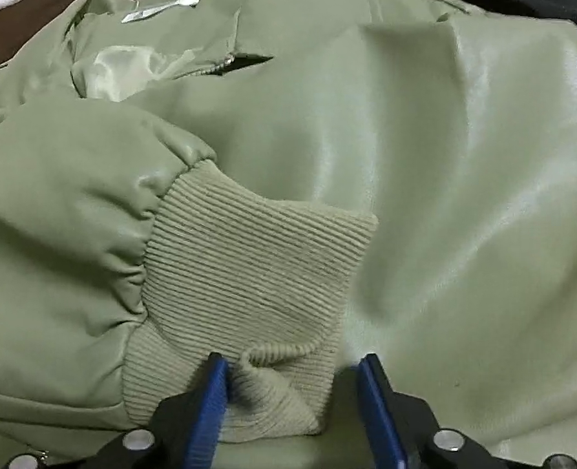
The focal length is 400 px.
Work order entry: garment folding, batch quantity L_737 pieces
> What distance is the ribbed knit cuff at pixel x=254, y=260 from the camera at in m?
0.109
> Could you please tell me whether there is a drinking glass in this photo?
No, there is no drinking glass in this photo.
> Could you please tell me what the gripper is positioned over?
The gripper is over a green, leather-like garment that is spread out and fills most of the view.
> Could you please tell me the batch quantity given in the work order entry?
The batch quantity given is L_737 pieces.
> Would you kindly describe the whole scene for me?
A light green garment with a smooth, slightly shiny surface fills most of the view, and a sleeve ending in a ribbed knit cuff lies across it. Near the top there is an opening with a pale shiny fabric beside it. Two dark blue and black gripper fingers reach in from the bottom edge.
